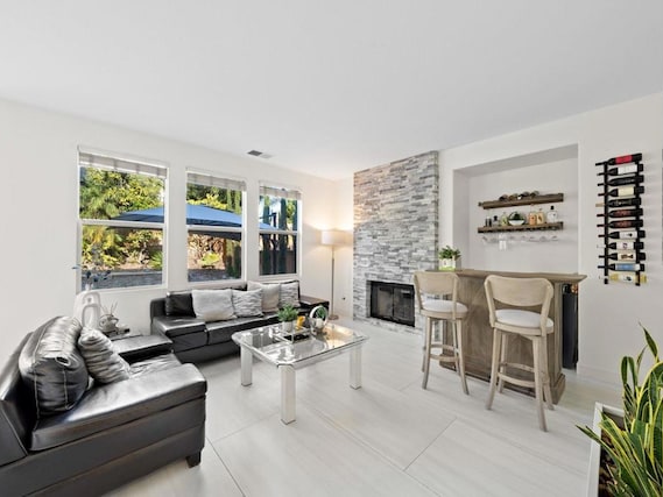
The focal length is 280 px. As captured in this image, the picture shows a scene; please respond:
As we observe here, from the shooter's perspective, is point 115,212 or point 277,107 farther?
point 115,212

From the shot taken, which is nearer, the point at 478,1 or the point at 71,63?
the point at 478,1

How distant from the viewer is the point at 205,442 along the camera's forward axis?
191cm

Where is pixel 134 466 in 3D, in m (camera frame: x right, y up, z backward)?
(-1.06, -1.17, -1.53)

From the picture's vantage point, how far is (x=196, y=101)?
8.99ft

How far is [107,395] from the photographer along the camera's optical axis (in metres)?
1.61

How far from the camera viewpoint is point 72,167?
3064mm

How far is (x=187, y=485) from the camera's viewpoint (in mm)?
1578

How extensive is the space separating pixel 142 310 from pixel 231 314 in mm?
1064

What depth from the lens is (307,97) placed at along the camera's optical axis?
2628 mm

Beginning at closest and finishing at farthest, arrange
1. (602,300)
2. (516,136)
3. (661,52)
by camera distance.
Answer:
1. (661,52)
2. (602,300)
3. (516,136)

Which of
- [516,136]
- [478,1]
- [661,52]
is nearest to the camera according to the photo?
[478,1]

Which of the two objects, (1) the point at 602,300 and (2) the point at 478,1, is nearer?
(2) the point at 478,1

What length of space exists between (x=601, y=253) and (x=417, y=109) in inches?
91.9

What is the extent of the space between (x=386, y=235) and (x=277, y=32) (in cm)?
334

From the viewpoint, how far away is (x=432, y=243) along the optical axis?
4050mm

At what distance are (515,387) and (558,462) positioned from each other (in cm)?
93

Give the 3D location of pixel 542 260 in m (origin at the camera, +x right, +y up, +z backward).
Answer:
(2.66, -0.15, -3.50)

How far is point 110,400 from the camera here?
1.55 metres

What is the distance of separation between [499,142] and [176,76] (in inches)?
141

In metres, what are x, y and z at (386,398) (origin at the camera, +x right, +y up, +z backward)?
(0.48, -1.32, -2.46)

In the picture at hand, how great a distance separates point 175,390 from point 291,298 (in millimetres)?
2543

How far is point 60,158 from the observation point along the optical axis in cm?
299
